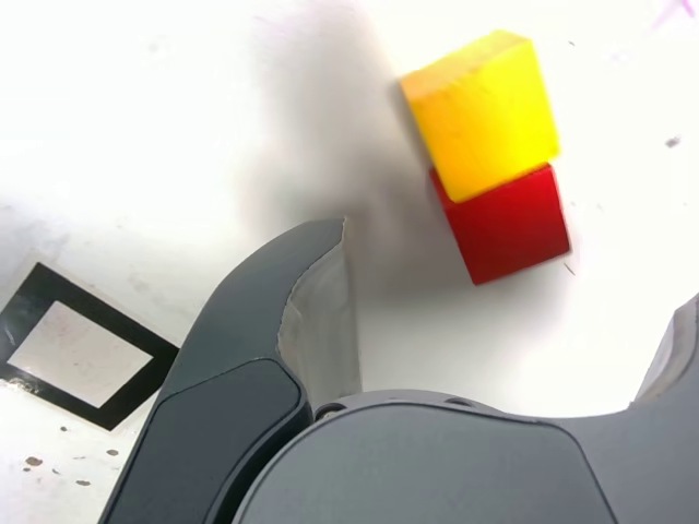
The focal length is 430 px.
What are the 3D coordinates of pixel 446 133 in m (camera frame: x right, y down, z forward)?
(0.033, -0.043, 0.141)

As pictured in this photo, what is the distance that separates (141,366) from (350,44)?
219mm

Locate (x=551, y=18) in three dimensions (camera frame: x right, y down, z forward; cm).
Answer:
(7.6, -9.0, 15.6)

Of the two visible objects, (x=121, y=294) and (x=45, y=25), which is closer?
(x=45, y=25)

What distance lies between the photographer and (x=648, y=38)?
15.9 cm

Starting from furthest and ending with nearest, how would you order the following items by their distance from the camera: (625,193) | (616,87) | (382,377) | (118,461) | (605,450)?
1. (118,461)
2. (382,377)
3. (625,193)
4. (616,87)
5. (605,450)

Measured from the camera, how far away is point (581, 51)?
16.2 cm

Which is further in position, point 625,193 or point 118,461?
point 118,461

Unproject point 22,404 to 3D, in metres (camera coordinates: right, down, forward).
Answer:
(-0.217, 0.095, 0.283)

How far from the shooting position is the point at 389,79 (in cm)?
16.9

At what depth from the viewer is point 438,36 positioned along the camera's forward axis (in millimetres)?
160

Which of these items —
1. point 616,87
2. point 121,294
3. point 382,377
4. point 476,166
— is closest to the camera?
point 476,166

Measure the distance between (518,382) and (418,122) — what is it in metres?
0.194

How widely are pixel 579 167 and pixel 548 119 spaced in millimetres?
63

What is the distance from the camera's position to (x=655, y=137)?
0.180 m

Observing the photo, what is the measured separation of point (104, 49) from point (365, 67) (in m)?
0.102

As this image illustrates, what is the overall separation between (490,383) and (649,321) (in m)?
0.095

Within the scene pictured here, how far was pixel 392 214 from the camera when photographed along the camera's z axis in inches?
7.95

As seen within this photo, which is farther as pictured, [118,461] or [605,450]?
[118,461]

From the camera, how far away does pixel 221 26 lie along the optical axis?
15.9 centimetres

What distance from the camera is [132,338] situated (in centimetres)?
24.9

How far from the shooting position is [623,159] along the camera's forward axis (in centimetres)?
18.5

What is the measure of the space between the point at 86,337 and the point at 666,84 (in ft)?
1.027
